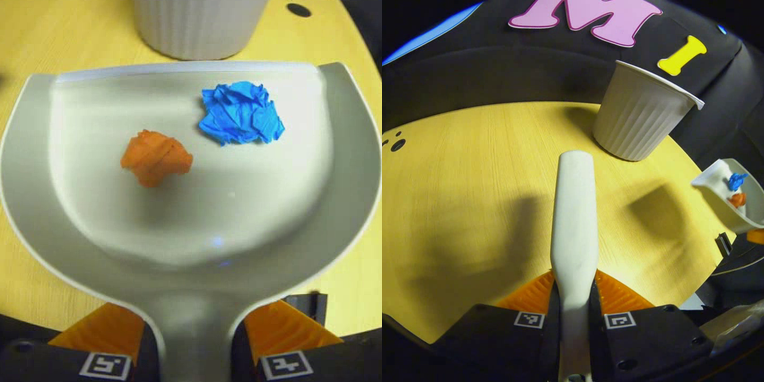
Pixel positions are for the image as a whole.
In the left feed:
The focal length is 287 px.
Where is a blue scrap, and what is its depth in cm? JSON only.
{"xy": [242, 113], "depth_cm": 17.8}
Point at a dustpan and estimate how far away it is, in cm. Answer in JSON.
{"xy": [192, 237], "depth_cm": 16.1}
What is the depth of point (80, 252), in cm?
13.9
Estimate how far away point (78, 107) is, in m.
0.187
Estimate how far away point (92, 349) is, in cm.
7.6
